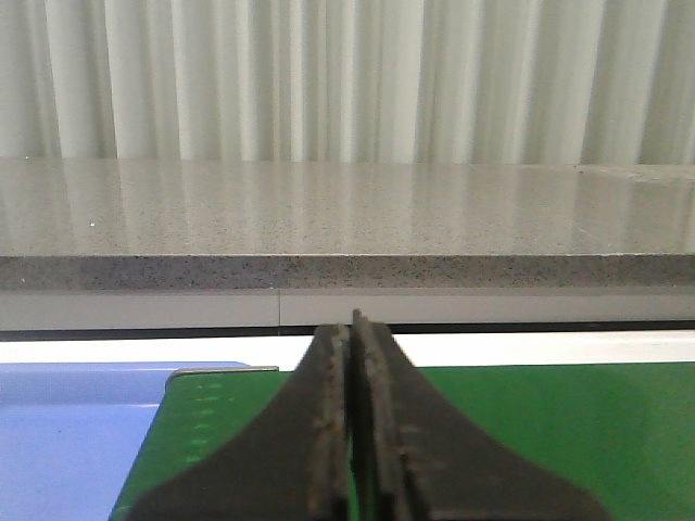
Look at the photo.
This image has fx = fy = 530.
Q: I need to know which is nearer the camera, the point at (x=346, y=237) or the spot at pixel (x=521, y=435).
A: spot at pixel (x=521, y=435)
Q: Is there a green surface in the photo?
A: Yes, there is a dark green surface in the lower part of the photo.
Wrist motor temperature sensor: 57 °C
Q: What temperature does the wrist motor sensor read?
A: 57 °C
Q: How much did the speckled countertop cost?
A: Can't tell from the photo.
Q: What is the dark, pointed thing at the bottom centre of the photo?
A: It looks like the gripper, with its narrow fingers pointing away from the camera.
